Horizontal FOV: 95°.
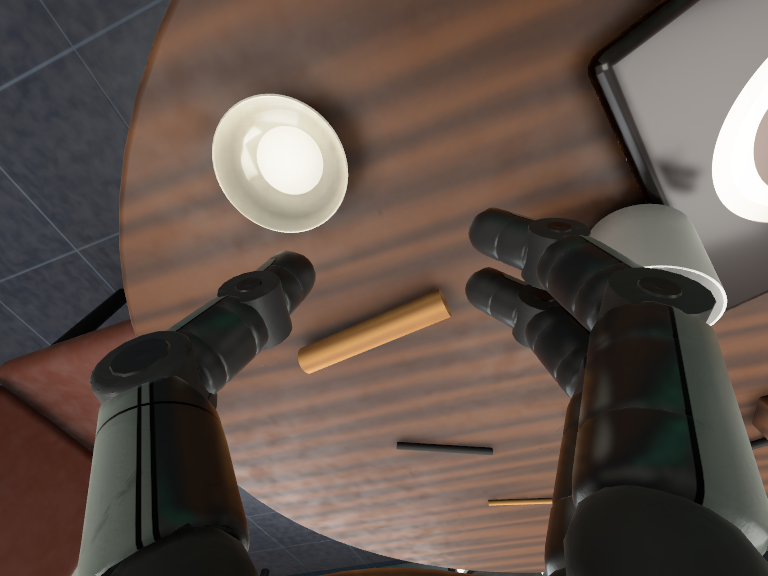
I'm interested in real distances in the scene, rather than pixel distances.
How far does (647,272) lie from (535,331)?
0.035m

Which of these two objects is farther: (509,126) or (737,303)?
(737,303)

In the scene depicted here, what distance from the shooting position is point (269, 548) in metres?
2.427

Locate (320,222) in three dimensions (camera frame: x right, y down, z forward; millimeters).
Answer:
(-61, -63, 339)

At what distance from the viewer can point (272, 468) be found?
63.5cm

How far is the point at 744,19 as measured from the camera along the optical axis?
261 mm

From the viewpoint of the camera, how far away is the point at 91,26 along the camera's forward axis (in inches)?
34.55

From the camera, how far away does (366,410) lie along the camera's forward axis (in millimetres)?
546

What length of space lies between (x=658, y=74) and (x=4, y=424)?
1.411 metres

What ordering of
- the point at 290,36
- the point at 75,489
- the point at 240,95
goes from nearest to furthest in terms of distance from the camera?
the point at 290,36 < the point at 240,95 < the point at 75,489

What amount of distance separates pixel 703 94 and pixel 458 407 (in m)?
0.449

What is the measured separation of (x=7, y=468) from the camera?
86.1cm

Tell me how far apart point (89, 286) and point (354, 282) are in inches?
53.67

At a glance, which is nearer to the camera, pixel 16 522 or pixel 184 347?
pixel 184 347

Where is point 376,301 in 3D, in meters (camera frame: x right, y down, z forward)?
(-0.009, 0.017, 0.436)

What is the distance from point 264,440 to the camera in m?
0.591

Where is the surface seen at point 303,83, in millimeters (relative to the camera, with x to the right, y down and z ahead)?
(-72, -182, 312)

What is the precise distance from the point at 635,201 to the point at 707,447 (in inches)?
16.01

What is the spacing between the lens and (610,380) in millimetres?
54

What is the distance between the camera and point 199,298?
1.436 feet

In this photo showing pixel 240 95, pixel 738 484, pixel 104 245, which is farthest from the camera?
pixel 104 245

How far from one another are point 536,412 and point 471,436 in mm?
111

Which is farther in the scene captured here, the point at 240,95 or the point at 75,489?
the point at 75,489
